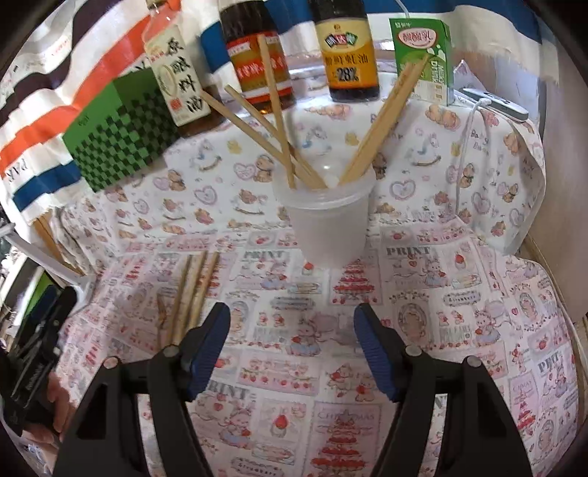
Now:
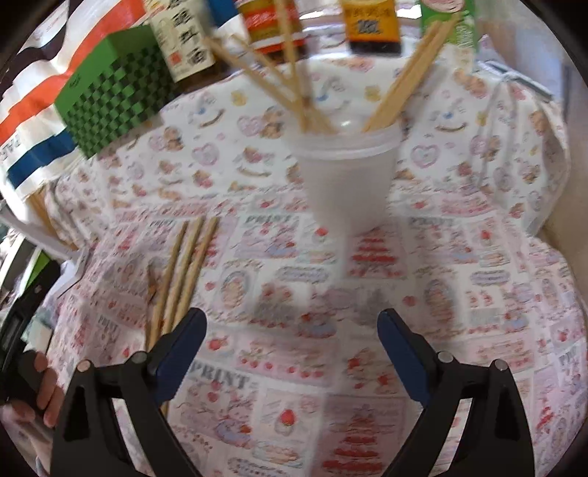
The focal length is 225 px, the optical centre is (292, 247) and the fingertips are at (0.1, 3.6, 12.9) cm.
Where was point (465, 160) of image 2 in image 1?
[442, 189]
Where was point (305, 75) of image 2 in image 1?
[291, 125]
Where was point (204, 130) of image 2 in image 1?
[204, 174]
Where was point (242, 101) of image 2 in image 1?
[237, 150]
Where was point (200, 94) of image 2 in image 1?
[200, 141]
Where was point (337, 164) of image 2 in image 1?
[318, 213]
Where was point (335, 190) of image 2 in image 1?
[318, 233]
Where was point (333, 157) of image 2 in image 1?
[315, 207]
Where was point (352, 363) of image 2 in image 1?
[334, 376]
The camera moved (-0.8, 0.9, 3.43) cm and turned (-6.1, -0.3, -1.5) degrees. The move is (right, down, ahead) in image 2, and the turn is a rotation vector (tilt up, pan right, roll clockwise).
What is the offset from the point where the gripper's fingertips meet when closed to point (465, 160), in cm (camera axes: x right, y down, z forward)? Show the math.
In image 1: (442, 189)
Lens distortion: too large to triangulate
Depth by eye: about 19.3 cm
Right of the camera: about 20.6 cm
Down from the camera: about -10.4 cm
Offset = (right, down, depth) - fingertips = (20.6, -10.4, 19.3) - (0.1, 3.6, 12.9) = (20.5, -14.0, 6.4) cm
Would closing now pinch that exact spot? no
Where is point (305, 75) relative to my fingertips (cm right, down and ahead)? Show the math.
In image 1: (291, 125)
Lens distortion: too large to triangulate
Depth by eye: about 16.4 cm
Right of the camera: about 1.2 cm
Down from the camera: about -16.0 cm
Offset = (right, down, depth) - fingertips = (1.2, -16.0, 16.4) - (0.1, 3.6, 12.9) = (1.1, -19.6, 3.5) cm
Would closing now pinch that exact spot? no
